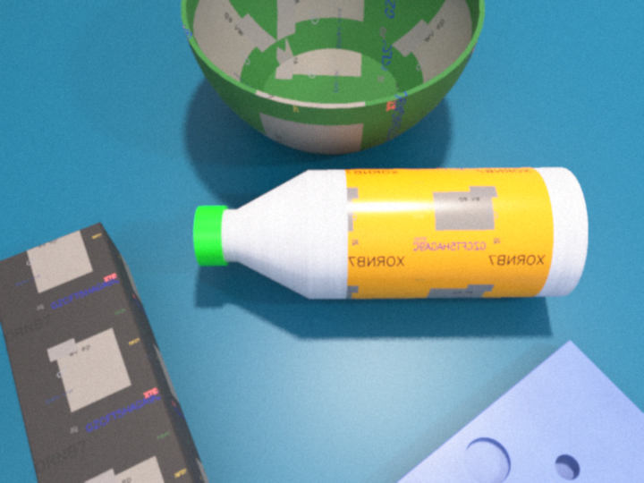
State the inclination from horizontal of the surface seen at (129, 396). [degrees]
0
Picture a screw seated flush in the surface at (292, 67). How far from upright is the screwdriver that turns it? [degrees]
0
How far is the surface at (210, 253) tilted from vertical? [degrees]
24
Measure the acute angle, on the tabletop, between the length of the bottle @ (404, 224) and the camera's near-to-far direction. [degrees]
90
